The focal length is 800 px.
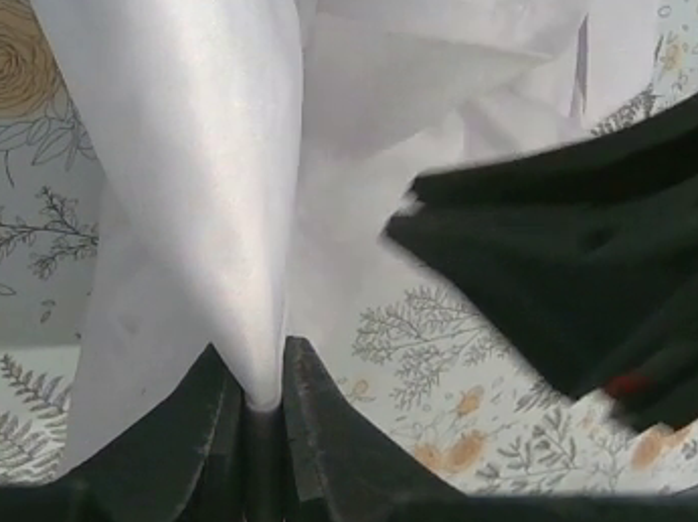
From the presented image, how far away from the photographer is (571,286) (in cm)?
22.1

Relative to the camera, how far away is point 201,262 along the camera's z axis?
0.422ft

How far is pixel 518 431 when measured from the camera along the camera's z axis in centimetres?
51.6

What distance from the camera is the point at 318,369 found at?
4.83 inches

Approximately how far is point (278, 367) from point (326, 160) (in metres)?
0.20

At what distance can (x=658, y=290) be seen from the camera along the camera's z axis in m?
0.20

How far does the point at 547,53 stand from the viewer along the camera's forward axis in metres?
0.35

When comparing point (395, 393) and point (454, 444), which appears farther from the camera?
point (454, 444)

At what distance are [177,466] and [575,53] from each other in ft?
1.09

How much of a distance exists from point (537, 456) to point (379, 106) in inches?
12.54

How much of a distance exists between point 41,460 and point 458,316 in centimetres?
22.4

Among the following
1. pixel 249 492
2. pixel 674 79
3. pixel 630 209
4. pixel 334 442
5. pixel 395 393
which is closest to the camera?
pixel 334 442

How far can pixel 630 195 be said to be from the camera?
0.752 feet

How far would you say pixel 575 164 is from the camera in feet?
0.78

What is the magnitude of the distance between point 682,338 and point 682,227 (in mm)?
35

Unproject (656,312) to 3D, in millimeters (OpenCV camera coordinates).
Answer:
(75, 13, 202)

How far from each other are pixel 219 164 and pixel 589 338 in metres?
0.14

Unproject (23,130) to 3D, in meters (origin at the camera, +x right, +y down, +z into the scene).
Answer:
(-0.109, -0.044, 0.256)

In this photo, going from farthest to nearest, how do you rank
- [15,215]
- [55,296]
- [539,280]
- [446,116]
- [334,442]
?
[446,116] → [55,296] → [15,215] → [539,280] → [334,442]

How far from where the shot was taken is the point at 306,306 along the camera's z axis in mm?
357

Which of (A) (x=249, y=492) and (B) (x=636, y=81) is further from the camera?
(B) (x=636, y=81)

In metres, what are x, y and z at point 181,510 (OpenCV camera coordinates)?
(-0.014, 0.021, 0.065)

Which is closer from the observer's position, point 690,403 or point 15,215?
point 690,403
